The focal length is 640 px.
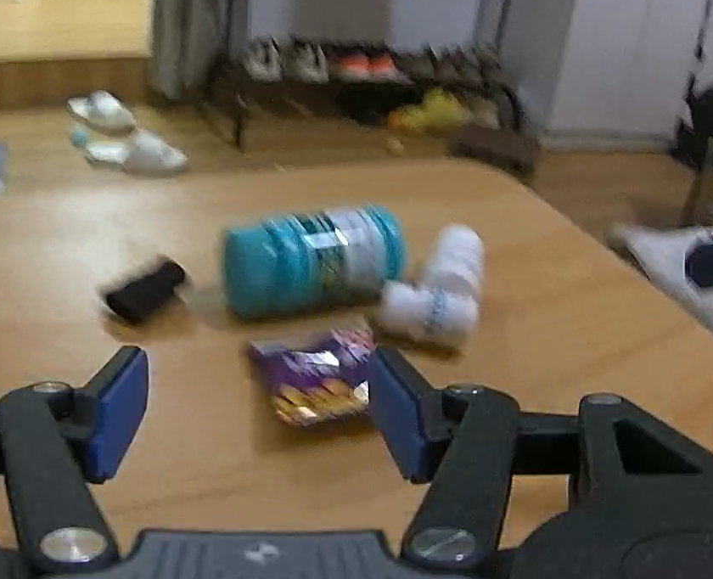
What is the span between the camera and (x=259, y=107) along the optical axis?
2031 mm

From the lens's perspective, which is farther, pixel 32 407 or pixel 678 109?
pixel 678 109

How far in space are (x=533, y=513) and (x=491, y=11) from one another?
224.2 centimetres

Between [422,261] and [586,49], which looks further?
[586,49]

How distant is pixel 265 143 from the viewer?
5.912 feet

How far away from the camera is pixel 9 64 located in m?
1.71

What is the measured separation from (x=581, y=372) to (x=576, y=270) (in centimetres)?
11.3

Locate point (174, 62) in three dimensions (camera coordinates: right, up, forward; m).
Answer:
(-0.556, 0.701, 1.813)

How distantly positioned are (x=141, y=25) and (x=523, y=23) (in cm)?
145.0

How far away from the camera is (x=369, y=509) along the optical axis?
0.777 feet

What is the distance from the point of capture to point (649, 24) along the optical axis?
2.00 meters

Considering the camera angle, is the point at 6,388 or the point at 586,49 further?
the point at 586,49

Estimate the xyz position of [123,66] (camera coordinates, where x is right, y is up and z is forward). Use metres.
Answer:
(-0.748, 0.719, 1.863)

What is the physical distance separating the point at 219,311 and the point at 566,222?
290 millimetres

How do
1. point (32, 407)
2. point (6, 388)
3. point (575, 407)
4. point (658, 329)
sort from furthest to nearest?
point (658, 329) → point (575, 407) → point (6, 388) → point (32, 407)

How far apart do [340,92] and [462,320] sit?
1.91 metres

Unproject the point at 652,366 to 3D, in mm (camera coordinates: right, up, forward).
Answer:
(172, -48, 338)

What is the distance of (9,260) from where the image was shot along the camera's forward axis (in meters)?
0.32

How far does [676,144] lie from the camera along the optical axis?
7.918ft

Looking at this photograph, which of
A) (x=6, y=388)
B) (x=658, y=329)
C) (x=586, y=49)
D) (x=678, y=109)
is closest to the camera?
(x=6, y=388)

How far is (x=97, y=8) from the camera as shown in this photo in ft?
7.87

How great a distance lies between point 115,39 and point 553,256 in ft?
6.64

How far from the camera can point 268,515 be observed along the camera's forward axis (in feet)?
0.74
